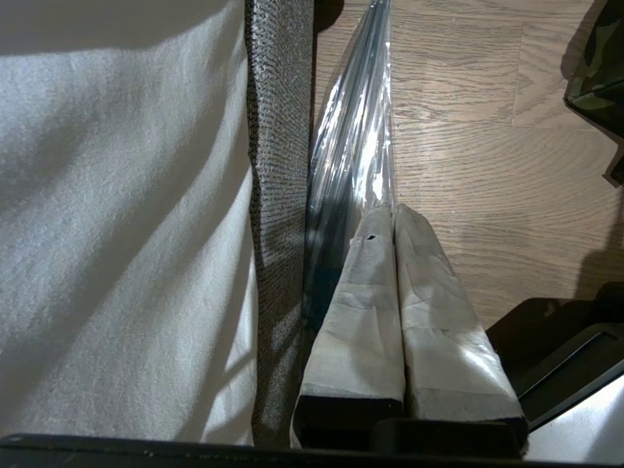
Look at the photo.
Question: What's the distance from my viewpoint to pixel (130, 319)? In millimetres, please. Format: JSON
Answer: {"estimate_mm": 147}

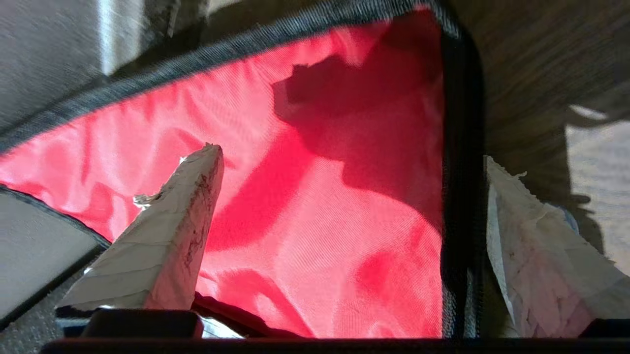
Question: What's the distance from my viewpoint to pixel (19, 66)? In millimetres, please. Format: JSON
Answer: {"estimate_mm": 186}

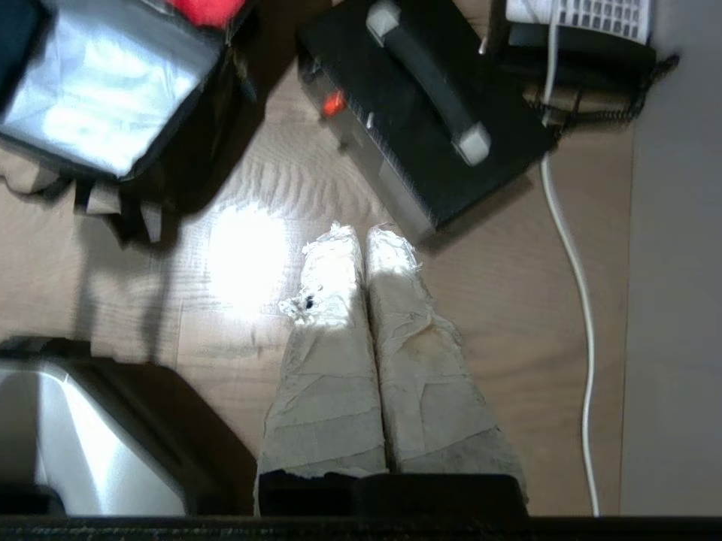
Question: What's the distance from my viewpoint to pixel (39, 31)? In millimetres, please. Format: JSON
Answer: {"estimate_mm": 621}

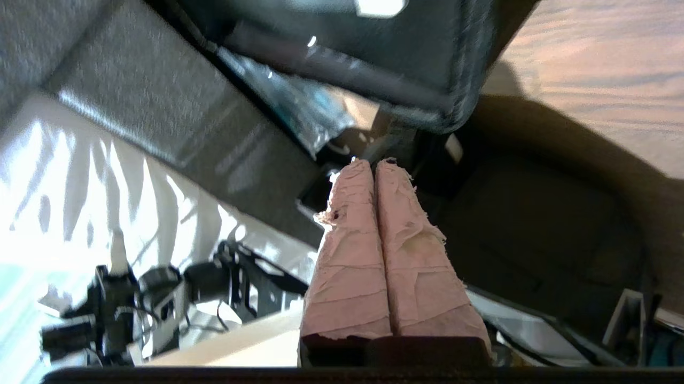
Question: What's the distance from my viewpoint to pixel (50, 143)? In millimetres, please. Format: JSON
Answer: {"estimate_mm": 575}

